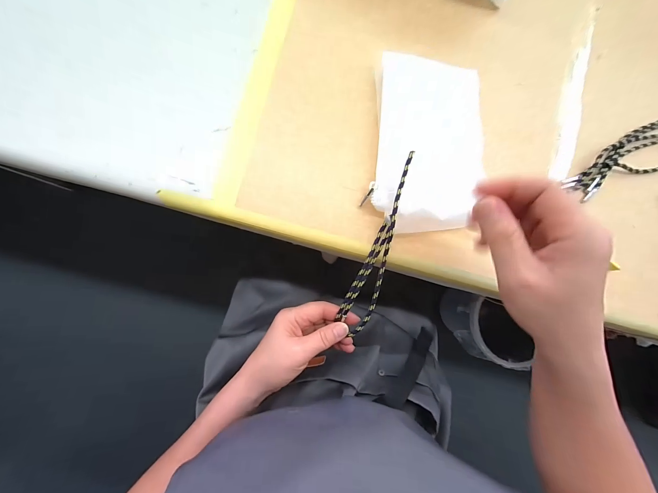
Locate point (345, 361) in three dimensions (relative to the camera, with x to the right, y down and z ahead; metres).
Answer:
(0.022, 0.155, 0.372)

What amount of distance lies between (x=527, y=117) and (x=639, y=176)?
16.9cm

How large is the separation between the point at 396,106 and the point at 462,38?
156mm

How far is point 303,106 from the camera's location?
0.31 metres

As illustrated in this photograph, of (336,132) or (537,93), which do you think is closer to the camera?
(336,132)

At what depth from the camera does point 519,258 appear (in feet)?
0.63

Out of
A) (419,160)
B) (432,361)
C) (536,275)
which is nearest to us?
(536,275)

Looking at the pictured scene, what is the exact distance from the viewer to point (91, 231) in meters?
1.04

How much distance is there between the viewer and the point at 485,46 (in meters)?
0.36

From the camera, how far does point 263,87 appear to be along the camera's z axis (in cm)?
30.7

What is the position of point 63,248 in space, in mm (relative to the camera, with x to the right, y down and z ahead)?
(-993, 7, 1037)

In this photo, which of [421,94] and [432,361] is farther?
[432,361]

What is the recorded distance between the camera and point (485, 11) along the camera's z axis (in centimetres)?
36.1

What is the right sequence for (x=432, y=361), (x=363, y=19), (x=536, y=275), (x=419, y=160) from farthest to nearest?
(x=432, y=361) → (x=363, y=19) → (x=419, y=160) → (x=536, y=275)

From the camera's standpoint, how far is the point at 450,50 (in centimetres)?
35.3

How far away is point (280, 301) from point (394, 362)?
199mm

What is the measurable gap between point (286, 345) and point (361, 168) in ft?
0.69

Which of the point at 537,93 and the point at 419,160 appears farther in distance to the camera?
the point at 537,93

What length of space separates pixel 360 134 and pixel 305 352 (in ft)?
0.82

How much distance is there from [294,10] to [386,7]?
115 millimetres

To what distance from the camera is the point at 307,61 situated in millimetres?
321

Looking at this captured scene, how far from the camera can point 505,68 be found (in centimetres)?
36.5

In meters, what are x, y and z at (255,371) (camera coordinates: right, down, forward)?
(-0.077, 0.131, 0.289)
